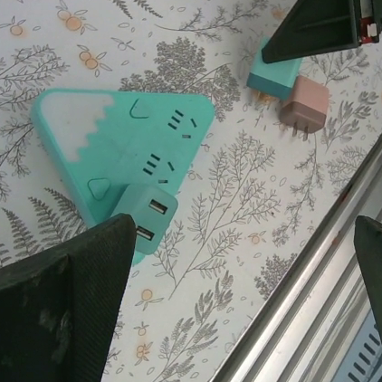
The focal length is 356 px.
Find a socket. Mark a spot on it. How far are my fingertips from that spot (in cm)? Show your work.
Where the fingertips would meet: pixel (242, 221), depth ≈ 14.9 cm
Socket: pixel (117, 140), depth ≈ 25.7 cm
Forward = object depth − fingertip depth = 25.7 − 14.9 = 10.8 cm
Right of the fingertips ≈ -9.1 cm
Down from the fingertips ≈ -4.5 cm
Total distance = √(forward² + right² + down²) = √(10.8² + (-9.1)² + (-4.5)²) = 14.8 cm
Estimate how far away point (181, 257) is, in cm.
30.0
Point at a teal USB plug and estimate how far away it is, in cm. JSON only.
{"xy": [145, 223], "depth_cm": 21.6}
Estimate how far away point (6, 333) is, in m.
0.071
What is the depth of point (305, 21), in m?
0.293
